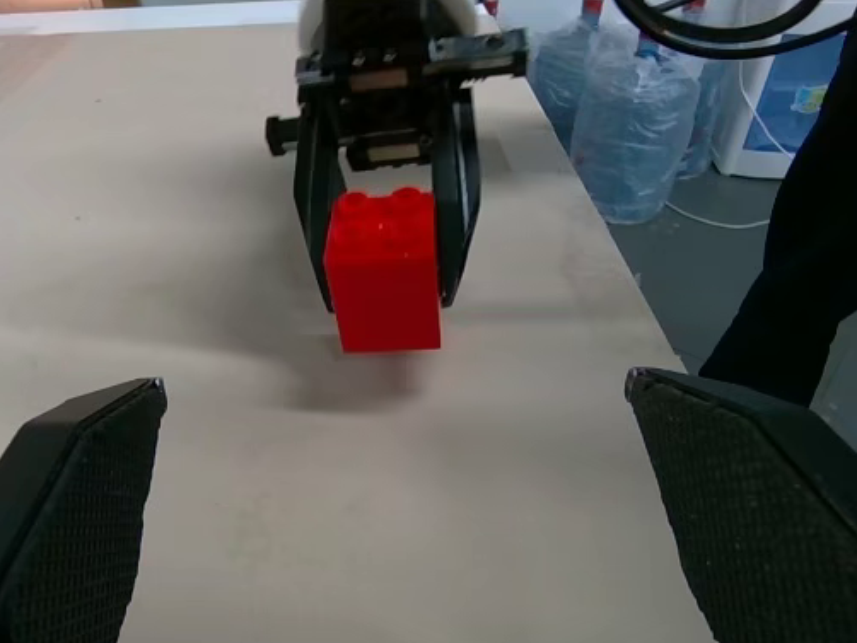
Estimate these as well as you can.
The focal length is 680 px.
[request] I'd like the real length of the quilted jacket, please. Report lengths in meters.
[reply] I can't spot any quilted jacket.
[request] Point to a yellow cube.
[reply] I don't see the yellow cube anywhere in the frame.
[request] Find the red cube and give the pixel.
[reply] (384, 268)
